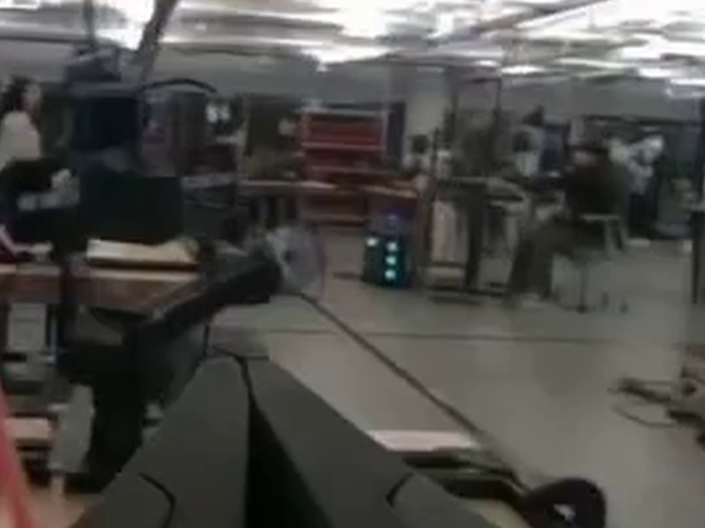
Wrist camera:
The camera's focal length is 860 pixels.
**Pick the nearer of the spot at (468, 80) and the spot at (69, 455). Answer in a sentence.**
The nearer one is the spot at (69, 455).

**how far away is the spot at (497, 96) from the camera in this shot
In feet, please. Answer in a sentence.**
That's 15.6 ft.

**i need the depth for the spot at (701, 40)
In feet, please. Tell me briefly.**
Approximately 16.0 ft.

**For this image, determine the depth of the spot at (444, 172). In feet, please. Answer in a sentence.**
Its depth is about 15.4 ft.

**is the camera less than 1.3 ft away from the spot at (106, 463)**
no

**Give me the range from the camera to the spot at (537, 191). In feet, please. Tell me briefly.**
15.7 ft, roughly.

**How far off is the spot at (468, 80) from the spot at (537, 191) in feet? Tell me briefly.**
2.3 ft or so.

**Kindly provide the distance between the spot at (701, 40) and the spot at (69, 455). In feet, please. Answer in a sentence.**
It comes to 15.7 ft.

